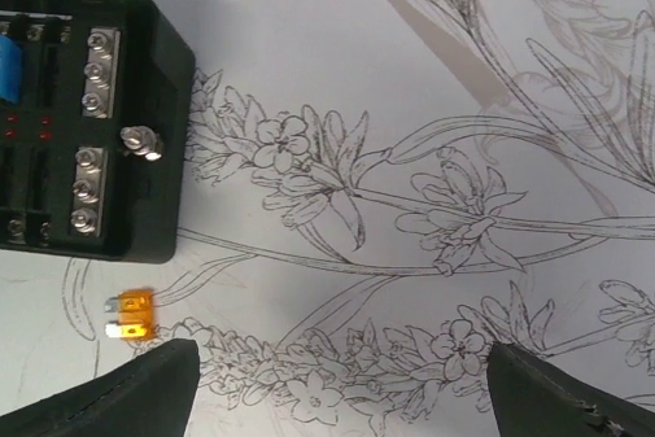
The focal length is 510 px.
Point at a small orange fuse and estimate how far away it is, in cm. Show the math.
Position in the image: (134, 324)
Opposite edges: (130, 291), (130, 339)
Span in pixels = 339 - 291 = 48 px
True span ≈ 1.8 cm
Depth = focal length * true span / span in pixels = 510 * 1.8 / 48 = 19.1 cm
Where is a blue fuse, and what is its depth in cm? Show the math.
Position in the image: (4, 74)
Opposite edges: (3, 99), (7, 36)
Span in pixels = sqrt((7 - 3)^2 + (99 - 36)^2) = 63 px
True span ≈ 2.0 cm
Depth = focal length * true span / span in pixels = 510 * 2.0 / 63 = 16.2 cm
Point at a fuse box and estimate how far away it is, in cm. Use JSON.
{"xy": [62, 121], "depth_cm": 17.1}
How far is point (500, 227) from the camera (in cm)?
18.6
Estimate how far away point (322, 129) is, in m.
0.190
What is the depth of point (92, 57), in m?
0.170
